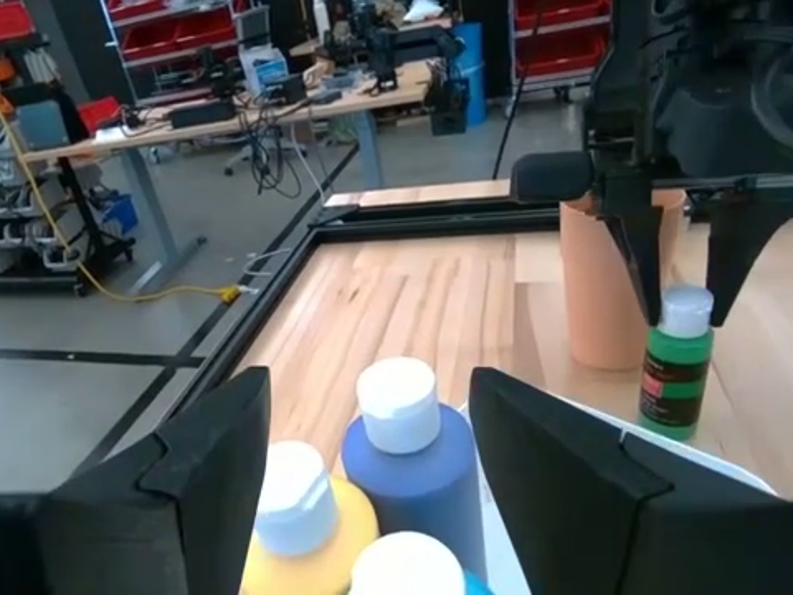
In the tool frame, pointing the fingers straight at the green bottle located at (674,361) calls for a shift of 19.3 centimetres right and 8.2 centimetres down.
